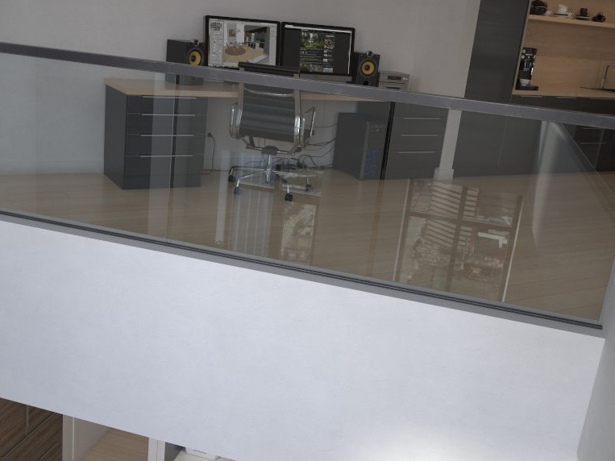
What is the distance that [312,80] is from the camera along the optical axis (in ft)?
10.3

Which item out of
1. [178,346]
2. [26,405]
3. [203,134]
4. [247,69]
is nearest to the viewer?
[203,134]

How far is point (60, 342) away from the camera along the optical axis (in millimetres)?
3752

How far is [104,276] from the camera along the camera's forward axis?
11.7 ft

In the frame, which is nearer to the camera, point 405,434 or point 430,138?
point 430,138

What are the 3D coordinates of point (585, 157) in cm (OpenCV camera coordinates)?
(113, -30, 299)

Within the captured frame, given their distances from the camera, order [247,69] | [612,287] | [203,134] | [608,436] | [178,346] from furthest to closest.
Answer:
[247,69]
[178,346]
[203,134]
[612,287]
[608,436]

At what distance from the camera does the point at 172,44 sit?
216 inches

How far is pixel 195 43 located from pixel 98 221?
2.31 m

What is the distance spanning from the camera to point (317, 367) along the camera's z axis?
3418 mm

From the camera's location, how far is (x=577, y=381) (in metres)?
3.14

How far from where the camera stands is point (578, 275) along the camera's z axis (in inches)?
123

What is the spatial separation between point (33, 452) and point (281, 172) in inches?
182

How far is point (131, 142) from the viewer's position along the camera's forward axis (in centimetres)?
346

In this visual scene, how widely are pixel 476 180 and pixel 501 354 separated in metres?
0.77

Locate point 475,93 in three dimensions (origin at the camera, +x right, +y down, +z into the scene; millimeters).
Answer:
(1547, -1266, 6668)

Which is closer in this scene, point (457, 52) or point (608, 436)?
point (608, 436)

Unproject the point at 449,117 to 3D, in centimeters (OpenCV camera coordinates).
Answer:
(60, -48, 307)

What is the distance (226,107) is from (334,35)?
3195mm

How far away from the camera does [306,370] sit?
11.3 ft

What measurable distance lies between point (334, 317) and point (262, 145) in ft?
2.84

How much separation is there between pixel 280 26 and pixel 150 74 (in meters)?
2.85

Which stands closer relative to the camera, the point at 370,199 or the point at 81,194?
the point at 370,199
